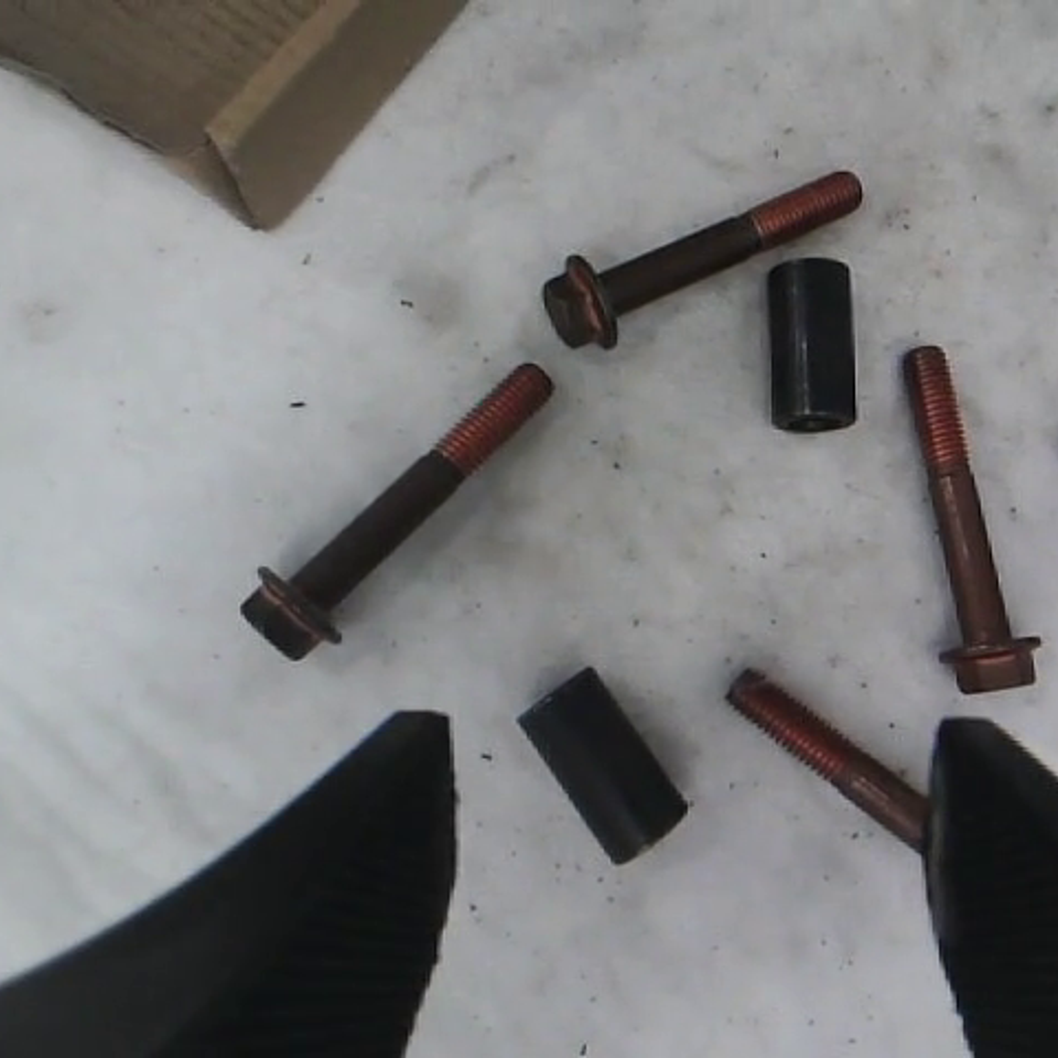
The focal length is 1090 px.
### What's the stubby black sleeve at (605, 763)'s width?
17 mm

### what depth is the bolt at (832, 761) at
213 mm

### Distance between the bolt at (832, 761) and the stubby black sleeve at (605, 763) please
45 mm

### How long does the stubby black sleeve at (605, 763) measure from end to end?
33 mm

